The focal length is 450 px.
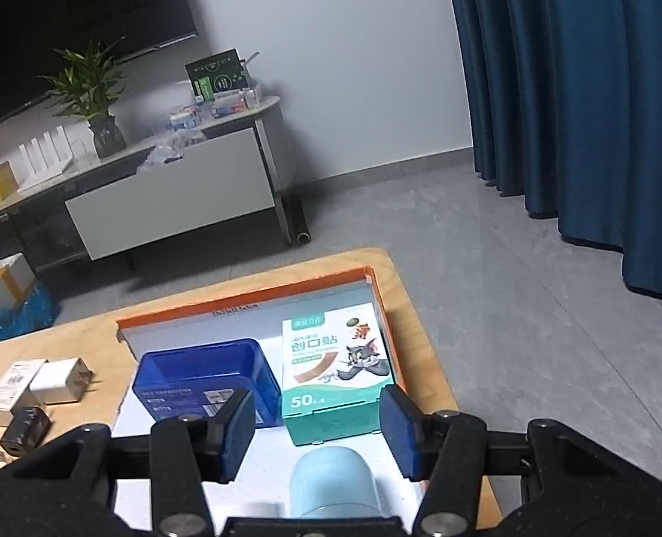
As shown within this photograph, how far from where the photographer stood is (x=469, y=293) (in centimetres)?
101.1

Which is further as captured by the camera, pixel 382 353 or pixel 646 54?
pixel 646 54

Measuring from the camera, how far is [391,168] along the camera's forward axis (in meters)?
1.696

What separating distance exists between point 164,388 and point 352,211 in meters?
1.325

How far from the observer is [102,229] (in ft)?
3.890

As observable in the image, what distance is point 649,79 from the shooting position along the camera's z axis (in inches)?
25.20

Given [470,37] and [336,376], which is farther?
[470,37]

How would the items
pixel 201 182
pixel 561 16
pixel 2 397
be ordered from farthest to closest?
1. pixel 201 182
2. pixel 561 16
3. pixel 2 397

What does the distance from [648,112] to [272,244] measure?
115.3cm

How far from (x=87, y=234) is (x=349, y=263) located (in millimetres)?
1038

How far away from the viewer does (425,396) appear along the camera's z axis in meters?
0.283

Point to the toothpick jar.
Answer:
(336, 483)

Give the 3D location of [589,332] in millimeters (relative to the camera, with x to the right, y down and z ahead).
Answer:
(532, 124, 799)

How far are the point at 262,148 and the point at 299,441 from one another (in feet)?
3.389

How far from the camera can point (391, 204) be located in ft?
5.024

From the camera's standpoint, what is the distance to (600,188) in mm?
951

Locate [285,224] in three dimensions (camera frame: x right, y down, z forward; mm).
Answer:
(-141, -137, 1380)

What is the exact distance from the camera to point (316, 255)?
1326mm
